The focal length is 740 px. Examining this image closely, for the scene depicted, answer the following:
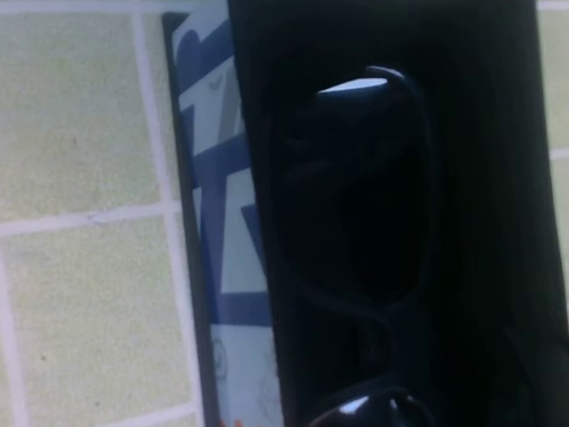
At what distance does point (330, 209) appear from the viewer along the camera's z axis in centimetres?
18.0

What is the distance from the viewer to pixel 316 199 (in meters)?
0.178

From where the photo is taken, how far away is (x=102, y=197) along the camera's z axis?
0.172m

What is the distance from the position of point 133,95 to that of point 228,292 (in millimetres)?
54

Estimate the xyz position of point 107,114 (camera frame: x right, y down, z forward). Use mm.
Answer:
(-41, -23, 175)

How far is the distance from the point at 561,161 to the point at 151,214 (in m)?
0.158

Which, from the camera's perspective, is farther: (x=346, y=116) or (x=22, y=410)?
(x=346, y=116)

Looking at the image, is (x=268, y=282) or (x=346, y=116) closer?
(x=268, y=282)

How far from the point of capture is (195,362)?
17.8cm

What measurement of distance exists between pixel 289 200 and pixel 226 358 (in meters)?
0.040

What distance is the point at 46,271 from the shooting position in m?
0.165

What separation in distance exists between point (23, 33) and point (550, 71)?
183mm

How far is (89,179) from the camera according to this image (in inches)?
6.75

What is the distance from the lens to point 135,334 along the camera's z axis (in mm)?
172

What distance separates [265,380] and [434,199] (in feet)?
0.231

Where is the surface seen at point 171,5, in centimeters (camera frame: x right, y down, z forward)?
(-2.8, -5.2, 18.7)

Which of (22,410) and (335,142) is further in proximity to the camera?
(335,142)

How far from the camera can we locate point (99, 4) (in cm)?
17.8

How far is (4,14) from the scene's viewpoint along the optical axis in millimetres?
167

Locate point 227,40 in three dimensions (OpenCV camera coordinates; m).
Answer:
(-0.012, -0.037, 0.160)
